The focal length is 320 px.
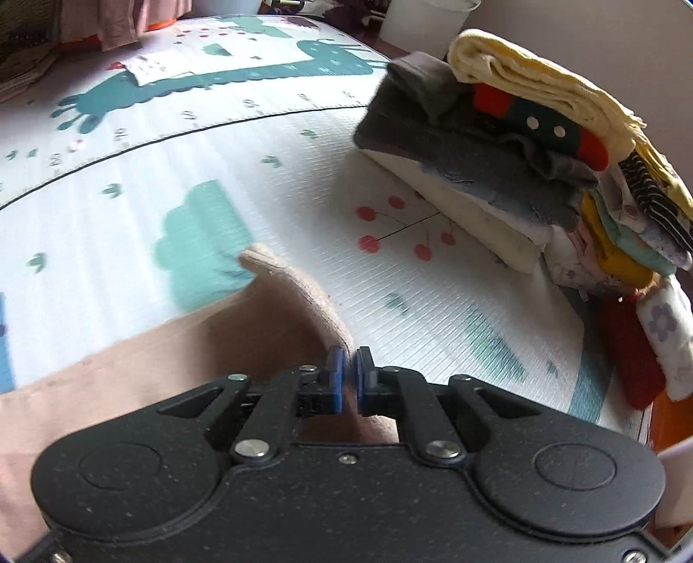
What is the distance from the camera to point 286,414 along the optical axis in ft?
0.240

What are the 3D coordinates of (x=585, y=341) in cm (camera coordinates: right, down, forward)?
(34.6, 8.8, 36.5)

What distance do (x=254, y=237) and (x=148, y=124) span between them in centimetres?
25.2

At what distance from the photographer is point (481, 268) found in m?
0.366

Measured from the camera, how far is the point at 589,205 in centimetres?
35.4

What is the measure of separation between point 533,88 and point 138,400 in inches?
17.26

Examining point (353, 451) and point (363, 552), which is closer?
point (363, 552)

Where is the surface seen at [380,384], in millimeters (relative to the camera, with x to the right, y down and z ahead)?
(11, 35, 103)

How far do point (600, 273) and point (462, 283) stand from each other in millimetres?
242

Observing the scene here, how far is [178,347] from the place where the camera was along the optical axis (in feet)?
0.677

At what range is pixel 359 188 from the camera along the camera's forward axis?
1.227ft

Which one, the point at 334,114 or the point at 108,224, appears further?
the point at 334,114

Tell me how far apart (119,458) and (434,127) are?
0.336 metres

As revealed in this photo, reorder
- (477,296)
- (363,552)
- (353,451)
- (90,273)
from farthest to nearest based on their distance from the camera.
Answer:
(477,296), (90,273), (353,451), (363,552)

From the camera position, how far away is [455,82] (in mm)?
270

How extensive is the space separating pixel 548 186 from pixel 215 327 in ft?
1.129

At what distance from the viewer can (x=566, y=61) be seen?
847 mm

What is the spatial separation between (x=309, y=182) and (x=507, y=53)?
26.2 cm

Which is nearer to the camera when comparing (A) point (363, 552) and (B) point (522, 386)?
(A) point (363, 552)

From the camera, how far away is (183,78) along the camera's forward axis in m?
0.415

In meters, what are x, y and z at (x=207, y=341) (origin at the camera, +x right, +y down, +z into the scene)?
(-0.100, 0.043, 0.209)

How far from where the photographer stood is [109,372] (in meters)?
0.178

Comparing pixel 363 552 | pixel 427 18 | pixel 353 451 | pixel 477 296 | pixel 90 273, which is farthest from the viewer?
pixel 427 18
